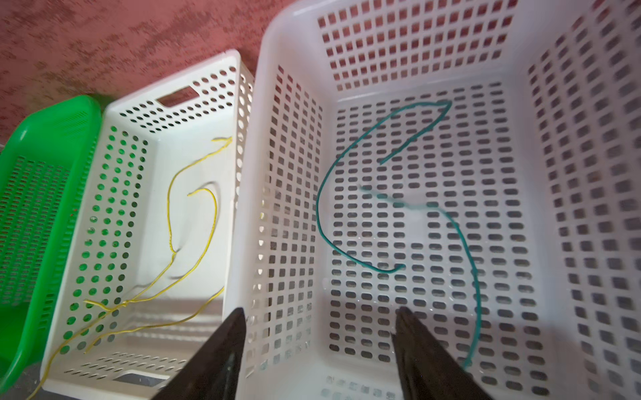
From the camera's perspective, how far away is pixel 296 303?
0.20 m

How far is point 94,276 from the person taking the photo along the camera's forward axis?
302 millimetres

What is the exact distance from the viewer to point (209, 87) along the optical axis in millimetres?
303

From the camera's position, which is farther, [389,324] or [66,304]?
[66,304]

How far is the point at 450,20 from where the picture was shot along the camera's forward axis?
19.9 centimetres

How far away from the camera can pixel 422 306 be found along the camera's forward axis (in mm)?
205

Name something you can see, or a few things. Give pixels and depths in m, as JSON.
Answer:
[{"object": "white slotted plastic basket", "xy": [416, 42], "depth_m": 0.220}]

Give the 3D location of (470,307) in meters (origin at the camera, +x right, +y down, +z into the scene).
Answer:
(0.131, 0.088, 0.191)

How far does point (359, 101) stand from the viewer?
0.899 ft

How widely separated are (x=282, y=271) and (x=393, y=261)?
4.23 inches

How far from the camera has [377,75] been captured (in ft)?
0.82

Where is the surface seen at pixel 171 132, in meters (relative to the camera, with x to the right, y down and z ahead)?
(-0.247, -0.101, 0.384)

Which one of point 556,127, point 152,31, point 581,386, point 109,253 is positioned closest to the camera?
point 581,386

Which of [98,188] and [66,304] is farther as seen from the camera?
[98,188]

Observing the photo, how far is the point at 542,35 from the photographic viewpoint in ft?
0.61

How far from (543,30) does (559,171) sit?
0.11 m

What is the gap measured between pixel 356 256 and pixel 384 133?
13.1 centimetres

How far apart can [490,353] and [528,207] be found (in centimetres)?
11.7
